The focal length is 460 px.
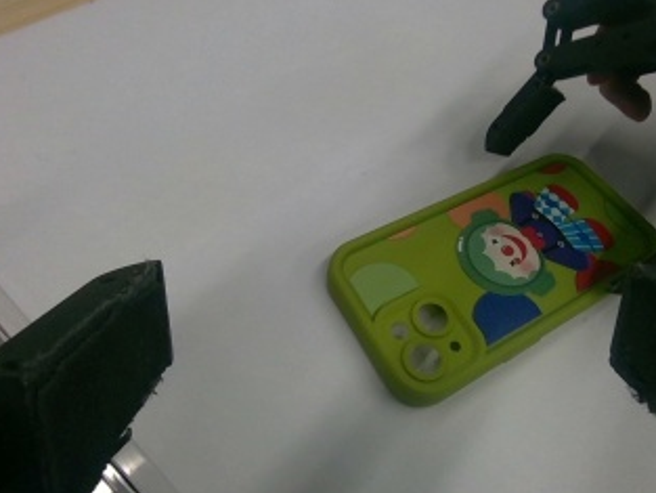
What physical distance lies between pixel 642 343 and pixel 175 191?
0.20m

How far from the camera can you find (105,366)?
6.9 cm

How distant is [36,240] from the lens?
209 millimetres

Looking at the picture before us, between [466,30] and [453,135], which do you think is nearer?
[453,135]

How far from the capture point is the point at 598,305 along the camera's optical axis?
198mm

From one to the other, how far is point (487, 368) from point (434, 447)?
3.6cm

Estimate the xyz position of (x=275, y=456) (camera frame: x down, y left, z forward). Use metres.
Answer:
(0.074, 0.018, 0.161)

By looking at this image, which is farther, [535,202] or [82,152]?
[82,152]

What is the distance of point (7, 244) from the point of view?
20.7 cm

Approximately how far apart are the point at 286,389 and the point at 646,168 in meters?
0.23

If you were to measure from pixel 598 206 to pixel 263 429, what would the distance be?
18.5 cm

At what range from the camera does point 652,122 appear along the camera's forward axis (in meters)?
0.27

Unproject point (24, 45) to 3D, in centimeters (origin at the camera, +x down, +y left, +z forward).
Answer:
(-12.6, 18.9, 28.9)

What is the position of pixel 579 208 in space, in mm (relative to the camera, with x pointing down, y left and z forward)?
(-18, -123, 215)

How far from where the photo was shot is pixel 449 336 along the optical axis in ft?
0.57

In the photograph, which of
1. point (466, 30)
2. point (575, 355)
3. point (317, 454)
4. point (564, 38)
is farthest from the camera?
point (466, 30)

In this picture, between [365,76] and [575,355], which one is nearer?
[575,355]

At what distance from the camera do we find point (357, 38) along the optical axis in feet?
1.01

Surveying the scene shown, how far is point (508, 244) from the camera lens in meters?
0.20

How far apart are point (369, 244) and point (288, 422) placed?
0.262 feet

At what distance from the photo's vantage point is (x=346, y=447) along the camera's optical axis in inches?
6.40

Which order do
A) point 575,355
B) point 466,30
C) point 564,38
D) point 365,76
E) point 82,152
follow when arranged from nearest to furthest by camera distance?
point 575,355, point 564,38, point 82,152, point 365,76, point 466,30

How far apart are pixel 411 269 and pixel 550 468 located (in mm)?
90
